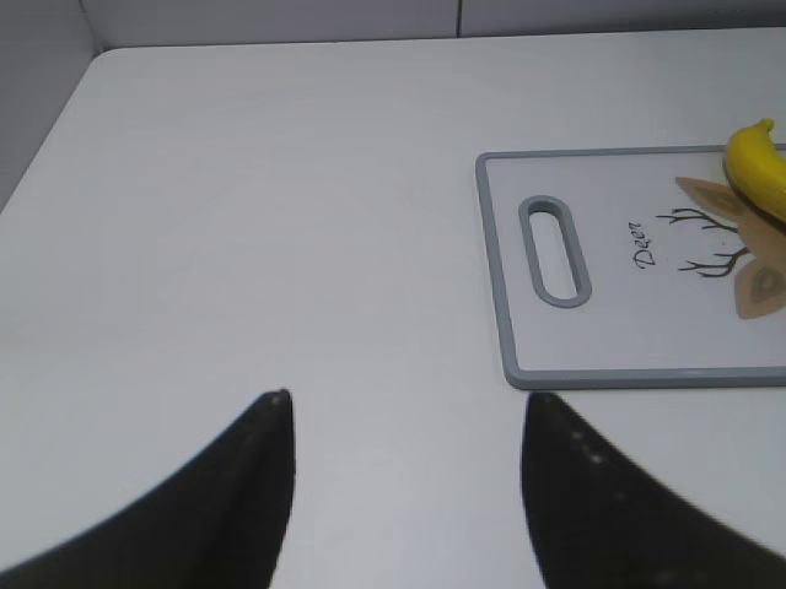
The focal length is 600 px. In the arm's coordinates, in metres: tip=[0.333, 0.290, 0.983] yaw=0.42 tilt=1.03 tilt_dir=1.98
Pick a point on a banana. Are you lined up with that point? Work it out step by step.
Banana: pixel (762, 166)
Going straight down, the gripper lands: below the picture
Error right in the picture: about 0.271 m
Error up in the picture: about 0.301 m
Picture right, in the arm's axes = (cos(yaw), sin(yaw)) = (cos(0.42), sin(0.42)) = (0.913, 0.408)
Picture up, in the arm's axes = (-sin(yaw), cos(yaw)) = (-0.408, 0.913)
Move = error right * picture right + error up * picture up = 0.271 * (0.913, 0.408) + 0.301 * (-0.408, 0.913) = (0.125, 0.385) m
Goal = tip + move = (0.333, 0.290) + (0.125, 0.385) = (0.458, 0.675) m
Distance to move = sqrt(0.125^2 + 0.385^2) = 0.405 m
Lined up (within 0.02 m)? 0.405 >= 0.02, so no
